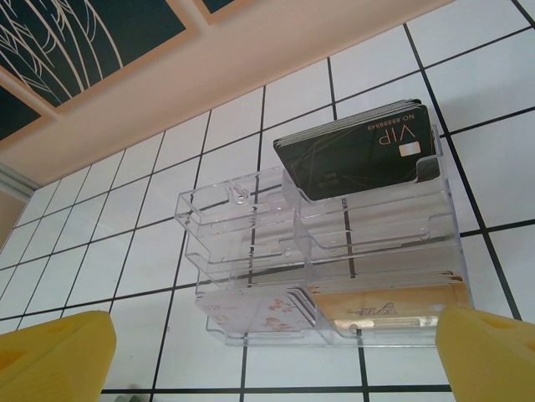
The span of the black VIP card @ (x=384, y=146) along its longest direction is nine centimetres.
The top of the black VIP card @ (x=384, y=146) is twelve centimetres above the table.
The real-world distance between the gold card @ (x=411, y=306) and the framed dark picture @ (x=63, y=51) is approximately fifty-eight centimetres.
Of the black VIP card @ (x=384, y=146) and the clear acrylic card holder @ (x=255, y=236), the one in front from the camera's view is the black VIP card.
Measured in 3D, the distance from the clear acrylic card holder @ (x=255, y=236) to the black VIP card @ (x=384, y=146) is eighteen centimetres.
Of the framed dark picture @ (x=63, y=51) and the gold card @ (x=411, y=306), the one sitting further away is the framed dark picture.
